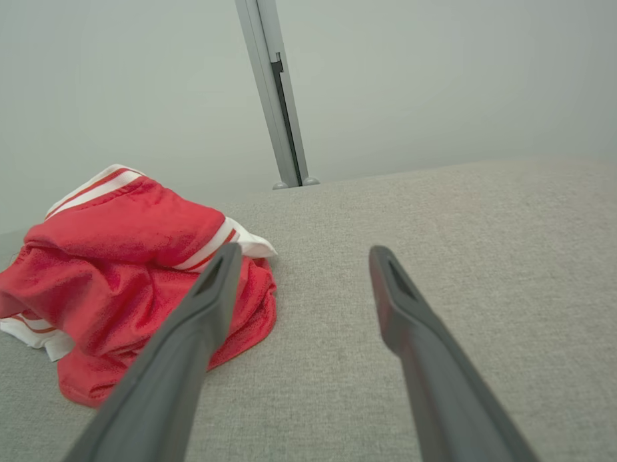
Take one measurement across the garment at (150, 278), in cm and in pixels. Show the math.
Physical size ≈ 15.2 cm
Edges: (57, 367), (220, 212)
Apparent size = √((220 - 57)² + (367 - 212)²) = 225 px
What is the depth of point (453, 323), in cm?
21.0
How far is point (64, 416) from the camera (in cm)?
20.4
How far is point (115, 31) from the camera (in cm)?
59.8
